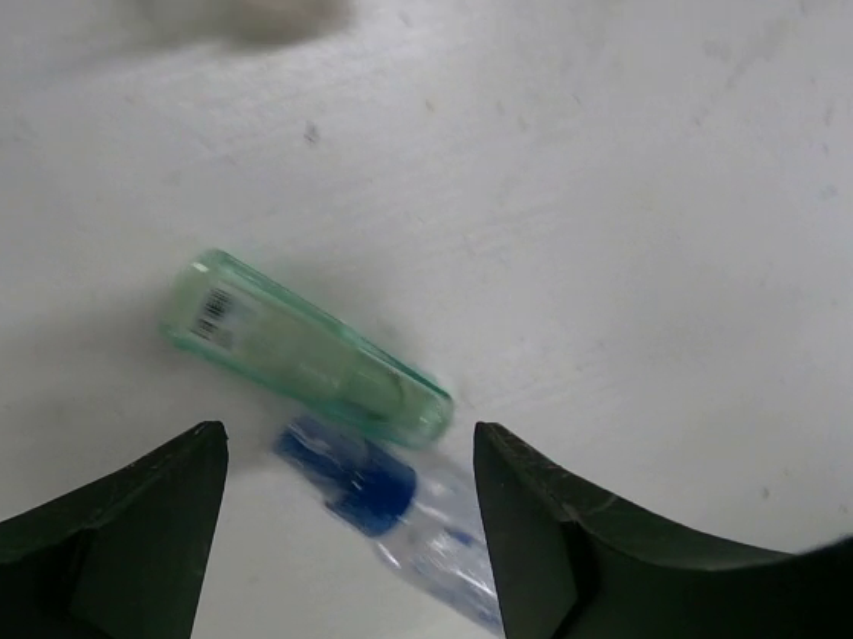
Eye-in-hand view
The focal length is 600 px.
In this frame rotated by 180 degrees, is the translucent green tube to the left or right of the blue cap seen at (366, 484)?
Answer:
right
If the picture were flipped upside down, would the blue cap seen at (366, 484) be below the translucent green tube?
Answer:
no
Which of the image's two halves, right or left, should you print if you want the translucent green tube in the print?
Answer:
left
